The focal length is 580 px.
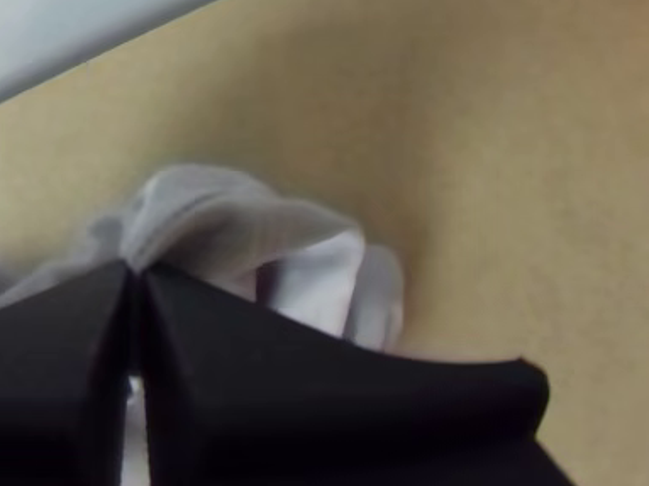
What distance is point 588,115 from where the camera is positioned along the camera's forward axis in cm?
20.2

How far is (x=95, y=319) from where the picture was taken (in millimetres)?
68

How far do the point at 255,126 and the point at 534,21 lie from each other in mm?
123

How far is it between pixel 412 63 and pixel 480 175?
5.1cm

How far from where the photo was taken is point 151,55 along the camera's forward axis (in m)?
0.229

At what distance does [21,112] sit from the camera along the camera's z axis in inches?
8.97

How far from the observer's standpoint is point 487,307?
18.8 centimetres

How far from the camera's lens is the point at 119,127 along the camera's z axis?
22.0 cm

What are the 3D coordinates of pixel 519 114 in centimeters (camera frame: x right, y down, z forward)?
(7.4, -4.3, 20.5)

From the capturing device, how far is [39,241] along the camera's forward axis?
20.9 centimetres

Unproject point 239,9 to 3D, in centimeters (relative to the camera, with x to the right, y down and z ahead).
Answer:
(-3.3, -9.9, 23.1)

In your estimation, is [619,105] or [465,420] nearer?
[465,420]

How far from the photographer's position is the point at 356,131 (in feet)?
0.687

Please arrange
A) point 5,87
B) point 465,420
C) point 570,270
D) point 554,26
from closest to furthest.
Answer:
1. point 465,420
2. point 570,270
3. point 554,26
4. point 5,87

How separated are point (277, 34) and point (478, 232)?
0.112m

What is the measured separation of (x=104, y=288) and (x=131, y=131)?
15.3 centimetres

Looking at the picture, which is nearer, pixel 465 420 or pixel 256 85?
pixel 465 420

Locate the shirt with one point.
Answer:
(217, 220)
